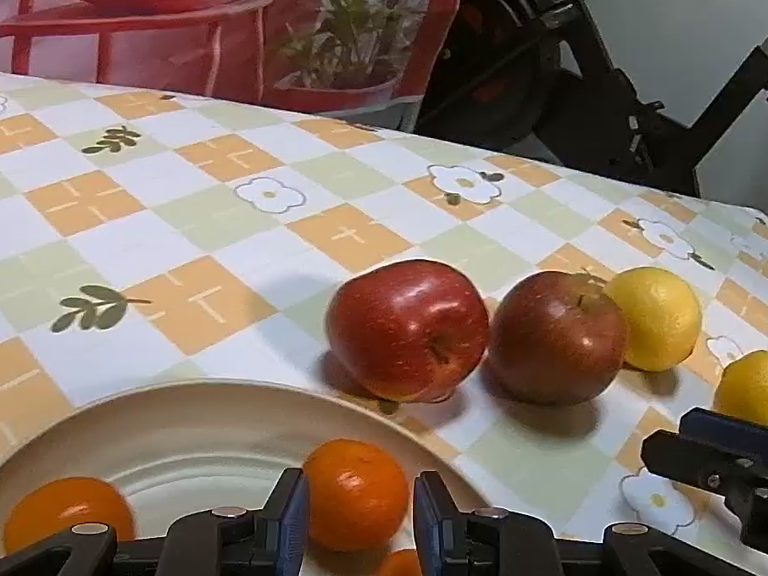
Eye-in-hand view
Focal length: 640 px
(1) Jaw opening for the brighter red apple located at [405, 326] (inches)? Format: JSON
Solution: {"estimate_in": 2.4}
